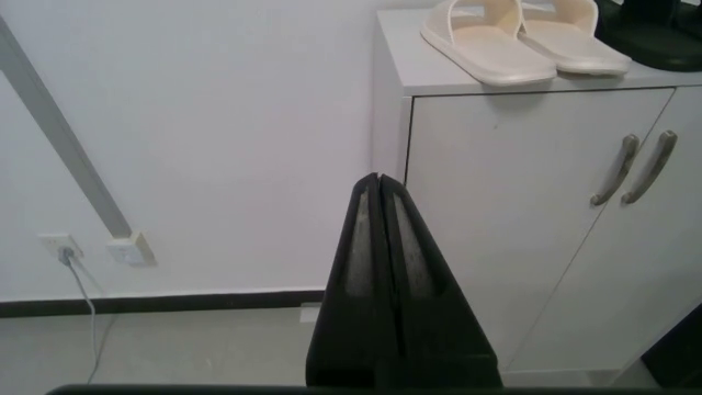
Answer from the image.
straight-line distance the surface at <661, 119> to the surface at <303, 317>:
29.3 inches
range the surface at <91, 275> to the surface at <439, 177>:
31.5 inches
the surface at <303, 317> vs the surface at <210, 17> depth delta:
14.9 inches
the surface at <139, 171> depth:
24.1 inches
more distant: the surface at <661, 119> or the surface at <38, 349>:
The surface at <38, 349>
